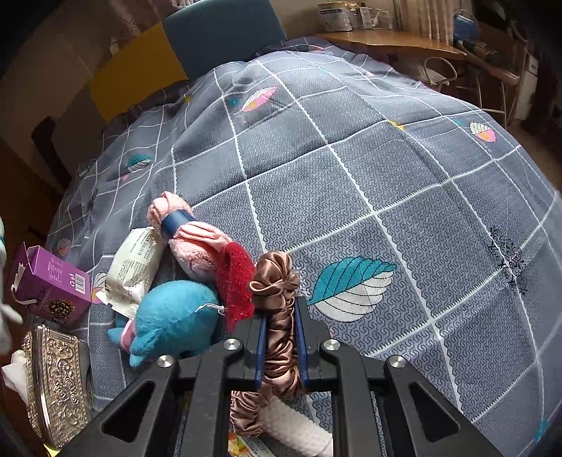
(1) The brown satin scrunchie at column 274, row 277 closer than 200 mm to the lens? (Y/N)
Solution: Y
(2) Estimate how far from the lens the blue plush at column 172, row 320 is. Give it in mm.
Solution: About 123 mm
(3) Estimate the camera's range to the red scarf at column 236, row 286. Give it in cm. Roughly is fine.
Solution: About 15 cm
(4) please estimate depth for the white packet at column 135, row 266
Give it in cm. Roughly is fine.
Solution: About 20 cm
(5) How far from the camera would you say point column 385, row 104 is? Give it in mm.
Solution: About 240 mm
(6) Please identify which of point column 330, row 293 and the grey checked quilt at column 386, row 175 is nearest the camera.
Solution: Point column 330, row 293
